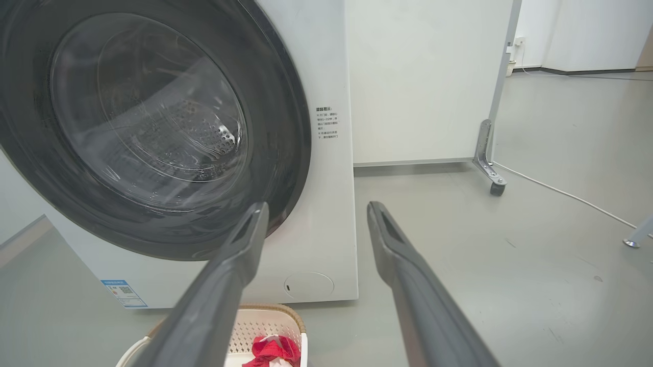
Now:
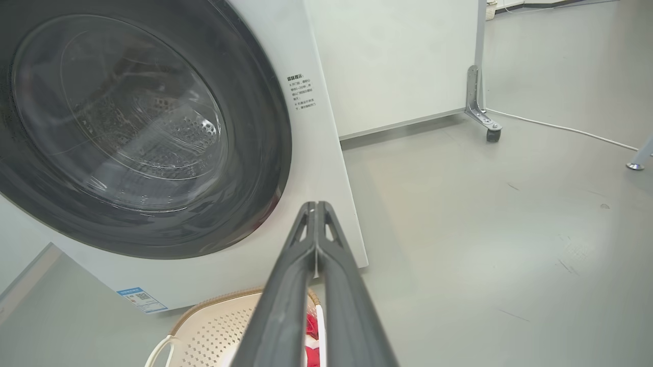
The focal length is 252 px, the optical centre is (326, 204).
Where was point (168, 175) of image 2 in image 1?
[180, 175]
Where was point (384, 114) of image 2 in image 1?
[395, 150]
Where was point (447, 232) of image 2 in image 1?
[441, 277]
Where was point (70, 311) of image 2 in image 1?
[46, 289]
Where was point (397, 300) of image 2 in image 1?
[382, 339]
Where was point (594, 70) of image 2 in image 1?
[600, 142]
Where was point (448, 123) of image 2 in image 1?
[455, 169]
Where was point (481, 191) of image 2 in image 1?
[479, 242]
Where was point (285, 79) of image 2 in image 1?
[314, 109]
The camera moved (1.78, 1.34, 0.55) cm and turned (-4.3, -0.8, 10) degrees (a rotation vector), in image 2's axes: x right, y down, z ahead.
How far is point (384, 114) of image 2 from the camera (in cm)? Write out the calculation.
In image 1: (395, 150)
Lens distortion: small
Without the rotation = (395, 150) rotated by (4.3, 0.8, -10) degrees = (388, 118)
Disparity in x = 388 - 384 = 4 px, too small to triangulate
Estimated depth ≈ 100.2 cm
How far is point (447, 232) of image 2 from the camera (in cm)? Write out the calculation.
In image 1: (441, 277)
Lens distortion: small
Without the rotation = (441, 277) rotated by (4.3, 0.8, -10) degrees = (453, 236)
Disparity in x = 453 - 447 = 6 px, too small to triangulate
Estimated depth ≈ 65.1 cm
